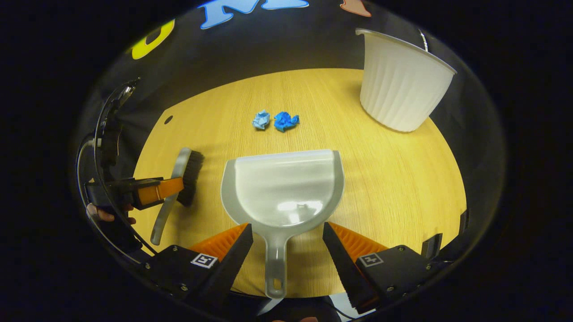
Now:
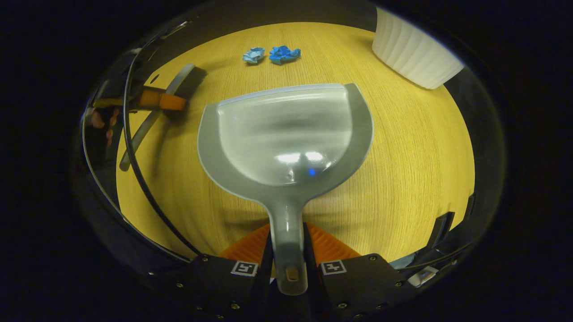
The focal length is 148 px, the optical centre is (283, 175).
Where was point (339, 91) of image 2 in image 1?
[328, 156]
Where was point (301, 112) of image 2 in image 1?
[299, 177]
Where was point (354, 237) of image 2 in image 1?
hidden
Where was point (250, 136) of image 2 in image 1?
[261, 195]
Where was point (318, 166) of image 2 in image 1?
[313, 217]
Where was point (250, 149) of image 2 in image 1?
[262, 205]
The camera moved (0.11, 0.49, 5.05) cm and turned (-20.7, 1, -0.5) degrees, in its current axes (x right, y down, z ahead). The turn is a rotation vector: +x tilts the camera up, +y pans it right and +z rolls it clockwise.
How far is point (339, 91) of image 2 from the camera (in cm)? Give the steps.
In image 1: (328, 156)
Lens distortion: too large to triangulate
Depth by eye ≈ 13.0 cm
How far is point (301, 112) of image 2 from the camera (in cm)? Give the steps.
In image 1: (299, 177)
Lens distortion: too large to triangulate
Depth by eye ≈ 13.8 cm
